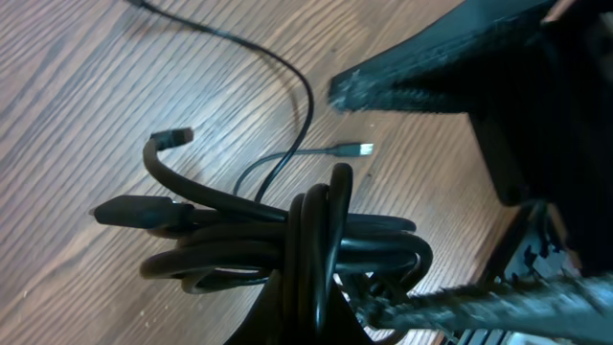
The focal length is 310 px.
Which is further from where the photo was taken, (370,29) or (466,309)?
(370,29)

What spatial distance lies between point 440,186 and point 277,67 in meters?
0.229

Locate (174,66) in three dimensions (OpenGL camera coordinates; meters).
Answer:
(-0.122, 0.098, -0.286)

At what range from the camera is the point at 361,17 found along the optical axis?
13.58 inches

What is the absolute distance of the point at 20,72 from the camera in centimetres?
25.0

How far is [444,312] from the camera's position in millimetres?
83

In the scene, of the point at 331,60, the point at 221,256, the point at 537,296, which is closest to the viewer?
the point at 537,296

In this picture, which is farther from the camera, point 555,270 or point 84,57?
point 555,270

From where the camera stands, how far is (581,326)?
7.0 cm

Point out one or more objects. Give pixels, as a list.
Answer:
- fat black plug (129, 211)
- cables (315, 240)

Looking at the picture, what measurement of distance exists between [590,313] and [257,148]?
10.51 inches

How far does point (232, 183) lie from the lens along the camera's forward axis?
0.973 ft

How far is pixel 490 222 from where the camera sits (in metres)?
0.387

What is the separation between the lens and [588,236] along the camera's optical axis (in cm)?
11.1

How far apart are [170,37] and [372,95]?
0.241 m

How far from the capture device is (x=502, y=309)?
0.076 metres

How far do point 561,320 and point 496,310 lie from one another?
1.3 centimetres

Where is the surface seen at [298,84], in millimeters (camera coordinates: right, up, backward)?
(-9, 91, -320)
